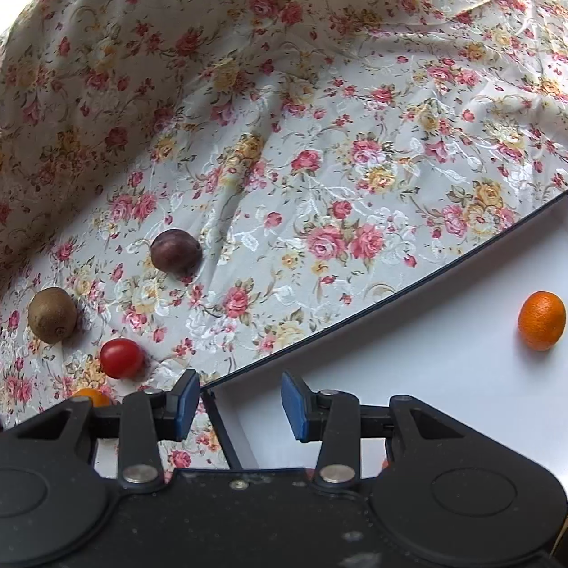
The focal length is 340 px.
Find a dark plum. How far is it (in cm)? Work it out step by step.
Pixel: (175, 257)
Edges: (153, 241), (200, 264)
Apparent span = √((200 - 153)² + (264 - 241)²) = 52 px
Real span ≈ 4.3 cm
Distance = focal length × real span / apparent span = 340 × 4.3 / 52 = 28.1 cm
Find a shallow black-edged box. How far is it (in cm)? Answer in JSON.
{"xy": [412, 345], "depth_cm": 20.7}
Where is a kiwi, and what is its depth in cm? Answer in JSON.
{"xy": [52, 315], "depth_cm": 26.8}
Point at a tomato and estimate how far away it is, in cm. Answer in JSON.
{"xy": [120, 358], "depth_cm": 25.0}
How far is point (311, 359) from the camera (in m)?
0.225
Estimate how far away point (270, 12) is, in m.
0.230
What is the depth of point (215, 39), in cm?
24.4
